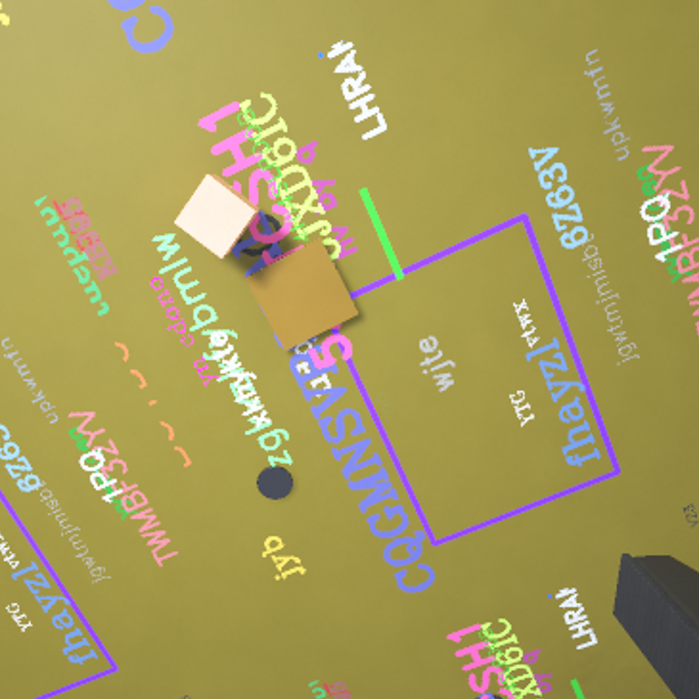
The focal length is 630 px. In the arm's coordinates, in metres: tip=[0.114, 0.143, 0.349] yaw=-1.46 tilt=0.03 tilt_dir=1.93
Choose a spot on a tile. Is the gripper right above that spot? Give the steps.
Tile: pixel (301, 293)
Spot straight below the gripper: (311, 293)
Error right in the image ≈ -0.005 m
Error up in the image ≈ 0.000 m
Image right, in the arm's axes = (cos(yaw), sin(yaw)) = (cos(-1.46), sin(-1.46)) = (0.111, -0.994)
Image up, in the arm's axes = (-sin(yaw), cos(yaw)) = (0.994, 0.111)
Move = error right × image right + error up × image up = -0.005 × (0.111, -0.994) + 0.000 × (0.994, 0.111) = (-0.001, 0.005) m
New position = tip + move = (0.114, 0.143) + (-0.001, 0.005) = (0.113, 0.148) m
Distance to move = √((-0.001)² + 0.005²) = 0.005 m
Lined up (within 0.02 m)? 0.005 < 0.02, so yes
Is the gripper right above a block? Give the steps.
Block: pixel (217, 215)
Spot straight below the gripper: (311, 293)
Error right in the image ≈ -0.046 m
Error up in the image ≈ 0.043 m
Image right, in the arm's axes = (cos(yaw), sin(yaw)) = (cos(-1.46), sin(-1.46)) = (0.111, -0.994)
Image up, in the arm's axes = (-sin(yaw), cos(yaw)) = (0.994, 0.111)
Move = error right × image right + error up × image up = -0.046 × (0.111, -0.994) + 0.043 × (0.994, 0.111) = (0.038, 0.050) m
New position = tip + move = (0.114, 0.143) + (0.038, 0.050) = (0.152, 0.193) m
Distance to move = √(0.038² + 0.050²) = 0.063 m
Lined up (within 0.02 m)? 0.063 ≥ 0.02, so no
